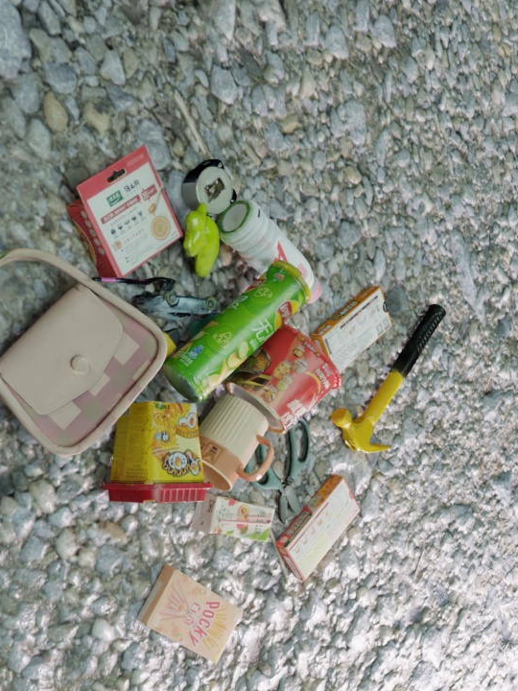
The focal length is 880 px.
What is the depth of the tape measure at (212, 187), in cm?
116.4
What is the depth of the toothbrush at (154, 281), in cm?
107.7
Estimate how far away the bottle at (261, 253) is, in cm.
123.2
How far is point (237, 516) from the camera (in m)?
1.223
